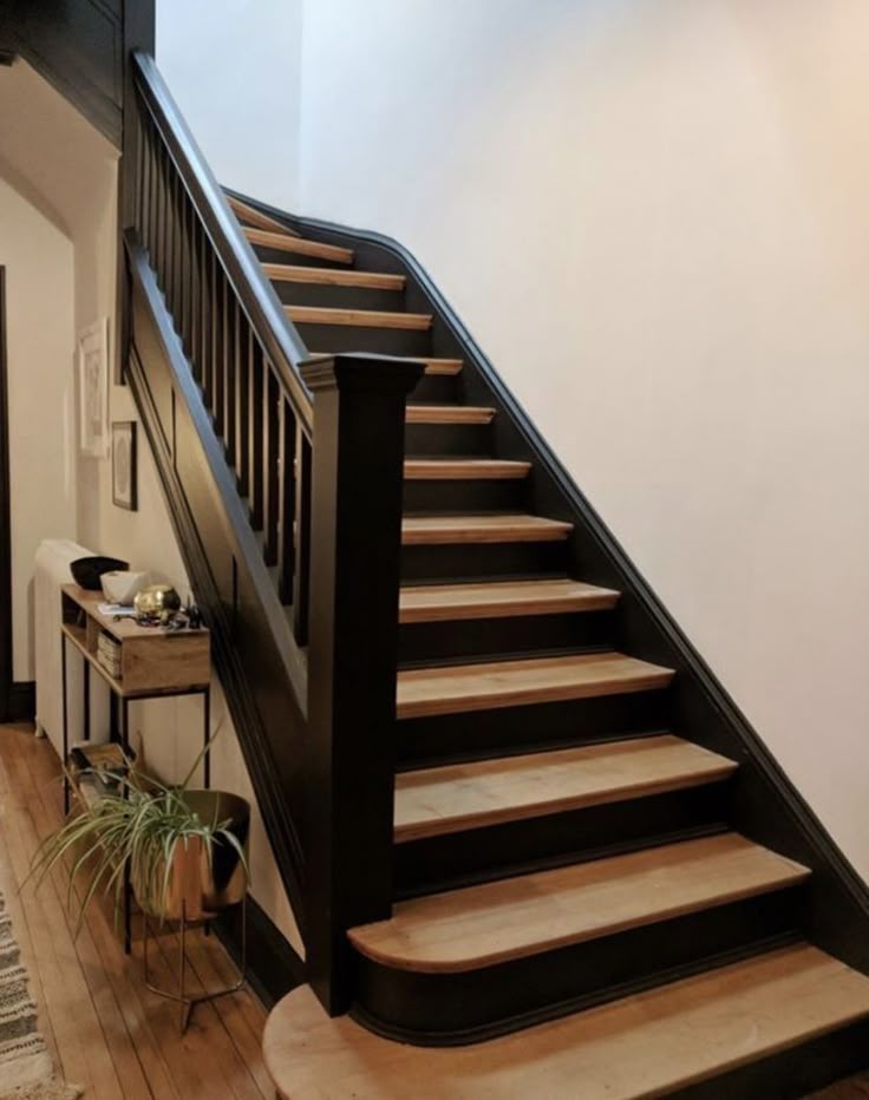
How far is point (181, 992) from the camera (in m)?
2.246
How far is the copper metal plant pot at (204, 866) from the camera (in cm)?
219.1
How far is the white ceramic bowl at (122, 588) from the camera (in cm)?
288.5
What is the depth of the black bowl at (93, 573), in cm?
327.0
